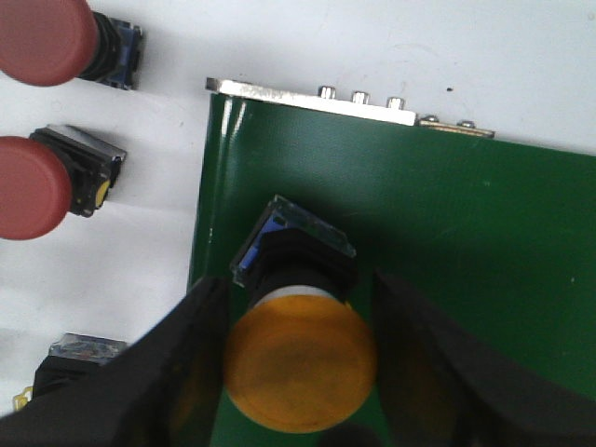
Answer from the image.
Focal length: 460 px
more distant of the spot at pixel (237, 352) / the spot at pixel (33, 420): the spot at pixel (237, 352)
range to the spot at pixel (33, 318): 25.3 centimetres
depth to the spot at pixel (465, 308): 19.5 centimetres
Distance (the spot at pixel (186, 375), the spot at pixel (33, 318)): 21.2 centimetres
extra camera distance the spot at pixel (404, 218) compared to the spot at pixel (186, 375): 10.0 centimetres
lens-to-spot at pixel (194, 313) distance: 9.9 centimetres
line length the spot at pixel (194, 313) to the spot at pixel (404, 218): 10.9 centimetres
